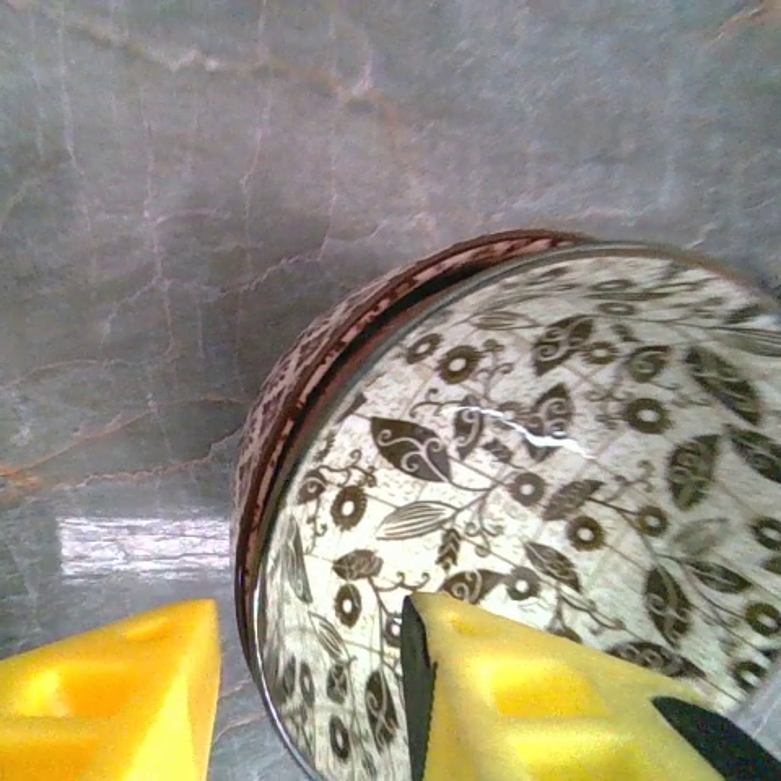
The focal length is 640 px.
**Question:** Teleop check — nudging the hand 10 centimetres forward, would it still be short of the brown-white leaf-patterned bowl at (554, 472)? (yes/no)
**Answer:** No.

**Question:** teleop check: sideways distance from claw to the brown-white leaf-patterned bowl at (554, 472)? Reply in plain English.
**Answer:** Compared with the fingertips, the brown-white leaf-patterned bowl at (554, 472) sits off to the side by 6.1 centimetres to the right.

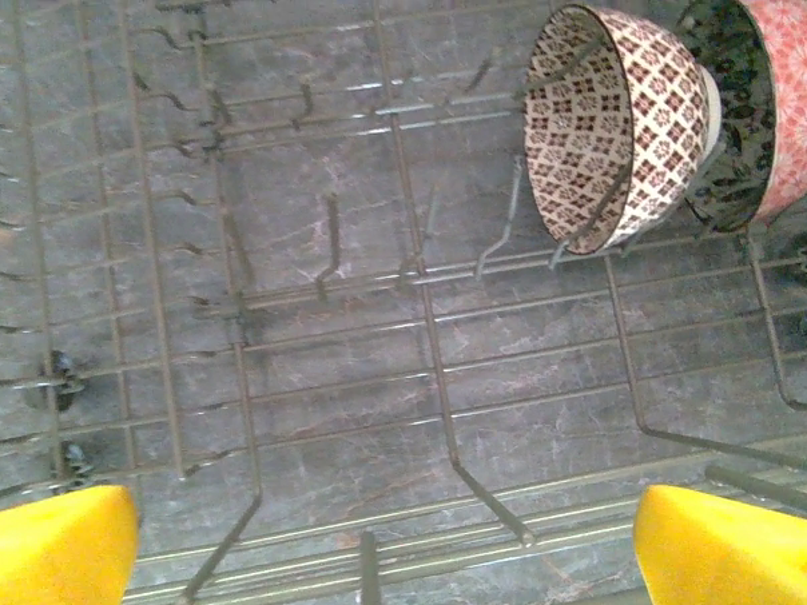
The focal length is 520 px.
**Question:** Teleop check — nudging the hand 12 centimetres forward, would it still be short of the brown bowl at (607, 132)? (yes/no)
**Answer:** Yes.

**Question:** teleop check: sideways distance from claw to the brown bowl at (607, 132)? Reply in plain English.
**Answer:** Compared with the fingertips, the brown bowl at (607, 132) sits off to the side by 12.6 centimetres to the right.

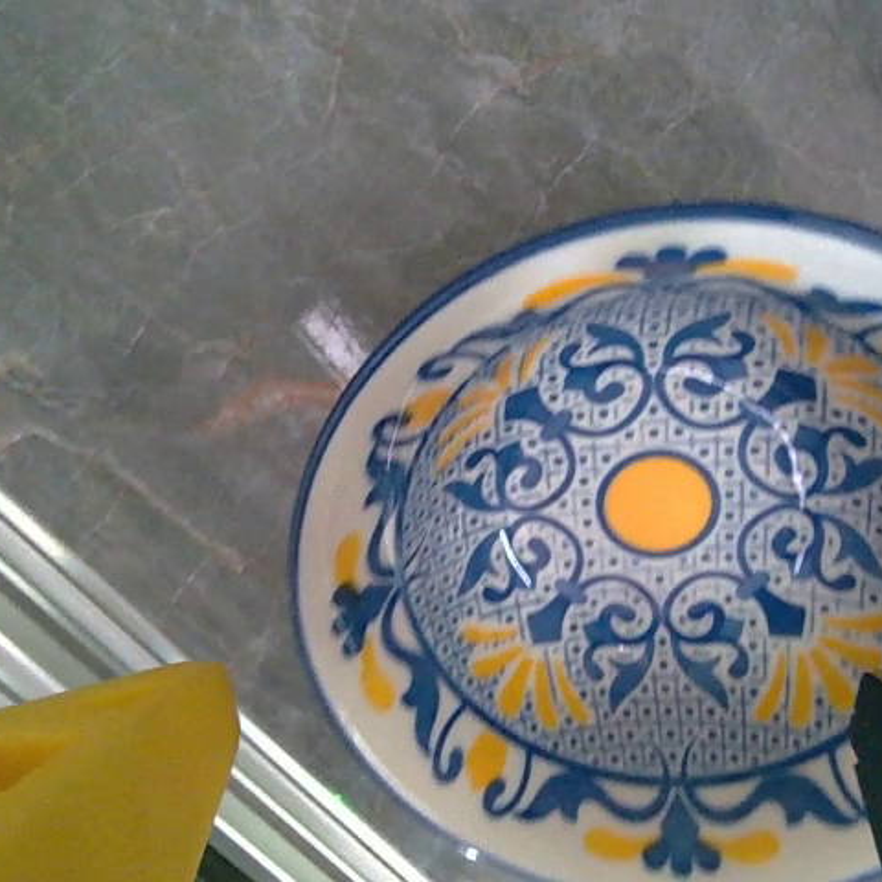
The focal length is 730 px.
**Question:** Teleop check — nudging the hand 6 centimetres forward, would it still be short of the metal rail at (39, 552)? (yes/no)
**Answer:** Yes.

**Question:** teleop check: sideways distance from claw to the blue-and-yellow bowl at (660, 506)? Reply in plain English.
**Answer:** Compared with the fingertips, the blue-and-yellow bowl at (660, 506) sits off to the side by 2.6 centimetres to the right.

